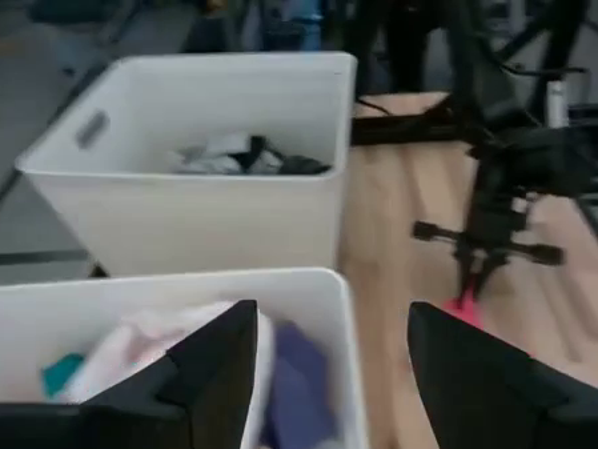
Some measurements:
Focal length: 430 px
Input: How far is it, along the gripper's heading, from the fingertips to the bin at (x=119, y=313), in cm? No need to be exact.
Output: roughly 23 cm
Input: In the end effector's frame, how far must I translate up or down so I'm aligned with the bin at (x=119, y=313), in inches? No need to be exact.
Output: 5 in down
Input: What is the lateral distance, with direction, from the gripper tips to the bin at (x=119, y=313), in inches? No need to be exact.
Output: 6 in left
